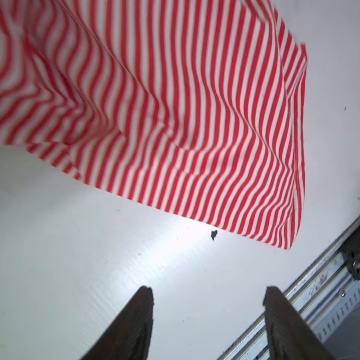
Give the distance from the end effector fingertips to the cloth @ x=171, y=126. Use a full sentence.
Measured at the fingertips, my distance to the cloth @ x=171, y=126 is 15.3 centimeters.
